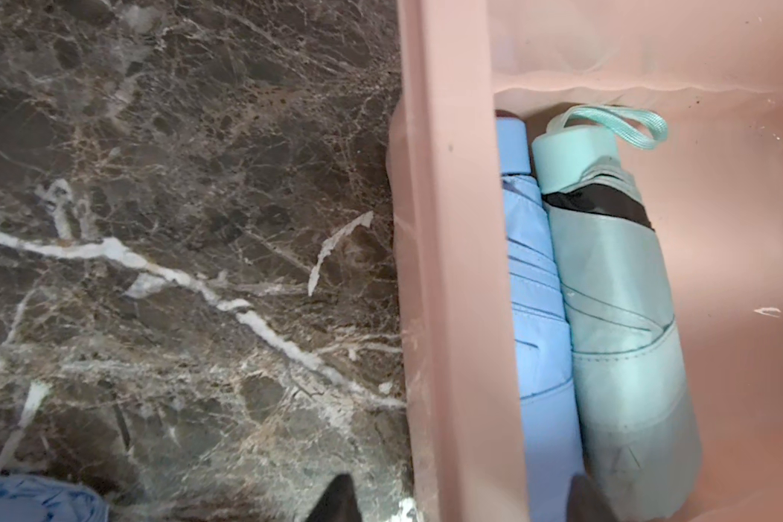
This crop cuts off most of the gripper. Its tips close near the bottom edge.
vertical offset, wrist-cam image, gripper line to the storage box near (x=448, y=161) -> up: 5.9 cm
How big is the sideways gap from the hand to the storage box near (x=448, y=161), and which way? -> left: 0.2 cm
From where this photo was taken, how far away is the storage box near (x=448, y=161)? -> 8.1 cm
